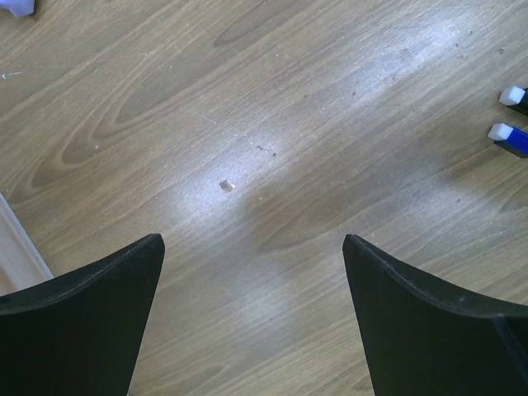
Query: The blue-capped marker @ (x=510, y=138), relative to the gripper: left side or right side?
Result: right
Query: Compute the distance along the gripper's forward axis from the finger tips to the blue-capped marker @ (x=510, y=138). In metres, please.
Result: about 0.087 metres
